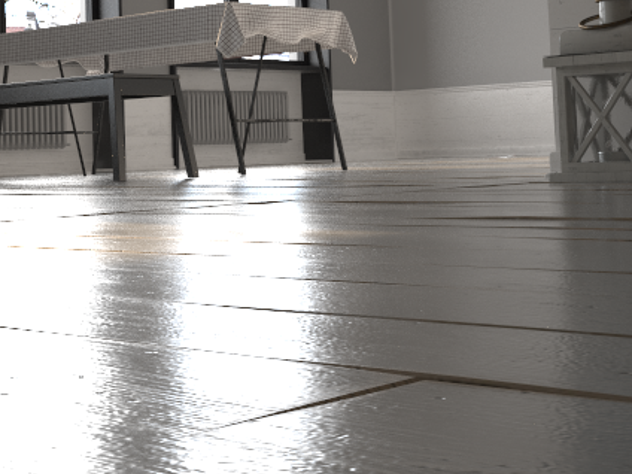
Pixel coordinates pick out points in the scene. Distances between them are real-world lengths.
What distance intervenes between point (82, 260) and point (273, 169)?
6382 millimetres

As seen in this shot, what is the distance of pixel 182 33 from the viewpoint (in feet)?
19.8

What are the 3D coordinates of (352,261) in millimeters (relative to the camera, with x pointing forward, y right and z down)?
(1263, 34, 22)

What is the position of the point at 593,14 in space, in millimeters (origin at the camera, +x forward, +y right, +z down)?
(3707, 781, -624)

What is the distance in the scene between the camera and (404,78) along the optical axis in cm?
1159

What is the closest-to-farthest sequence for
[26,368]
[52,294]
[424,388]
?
[424,388] < [26,368] < [52,294]

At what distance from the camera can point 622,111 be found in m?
3.35

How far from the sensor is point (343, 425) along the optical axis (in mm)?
527

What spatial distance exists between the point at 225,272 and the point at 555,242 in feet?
1.38

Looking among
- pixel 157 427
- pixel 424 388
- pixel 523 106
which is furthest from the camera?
pixel 523 106

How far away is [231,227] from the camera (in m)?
1.90

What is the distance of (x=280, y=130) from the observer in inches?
427

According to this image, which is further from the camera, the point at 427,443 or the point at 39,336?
the point at 39,336

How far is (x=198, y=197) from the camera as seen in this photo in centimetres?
318

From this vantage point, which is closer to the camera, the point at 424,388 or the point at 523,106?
the point at 424,388

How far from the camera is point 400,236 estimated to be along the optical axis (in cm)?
158

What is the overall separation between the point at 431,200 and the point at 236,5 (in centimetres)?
346

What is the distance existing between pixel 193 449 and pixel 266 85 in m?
10.5

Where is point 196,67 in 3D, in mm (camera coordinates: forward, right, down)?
(9894, -905, -1271)

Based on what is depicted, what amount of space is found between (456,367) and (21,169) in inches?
339

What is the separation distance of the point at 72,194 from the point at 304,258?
2543 millimetres

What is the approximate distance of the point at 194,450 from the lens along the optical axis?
48cm

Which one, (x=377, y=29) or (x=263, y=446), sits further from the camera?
(x=377, y=29)
